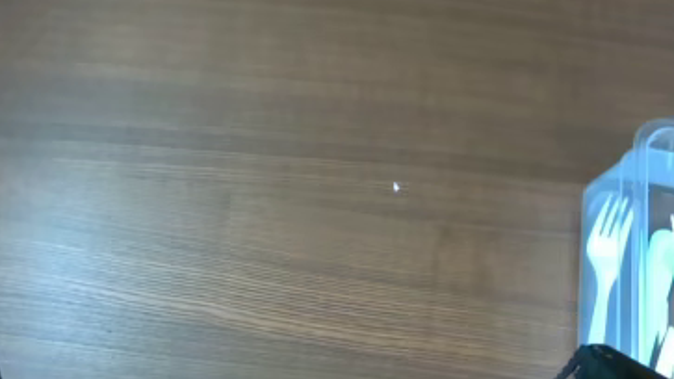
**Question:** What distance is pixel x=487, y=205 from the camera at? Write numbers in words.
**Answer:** forty-eight centimetres

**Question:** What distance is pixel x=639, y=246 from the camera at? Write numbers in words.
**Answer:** forty-eight centimetres

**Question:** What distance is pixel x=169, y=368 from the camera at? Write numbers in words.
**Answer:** forty-three centimetres

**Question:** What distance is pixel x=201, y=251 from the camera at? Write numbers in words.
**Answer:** forty-five centimetres

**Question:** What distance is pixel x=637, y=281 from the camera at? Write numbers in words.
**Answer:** forty-seven centimetres

